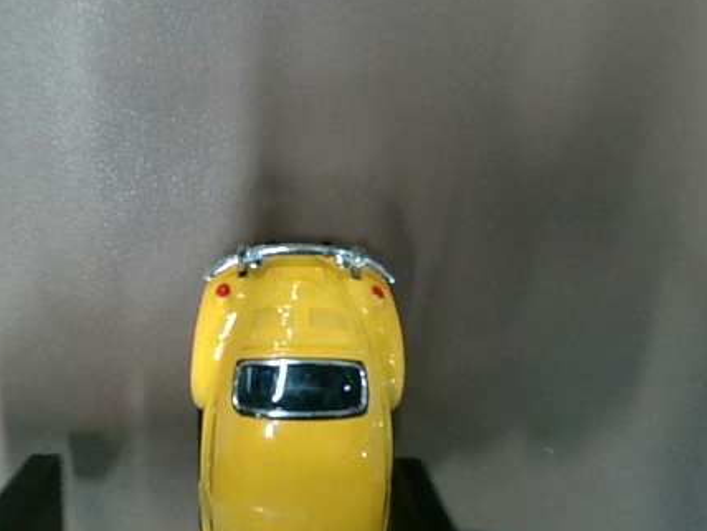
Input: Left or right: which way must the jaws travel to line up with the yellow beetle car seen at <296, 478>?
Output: right
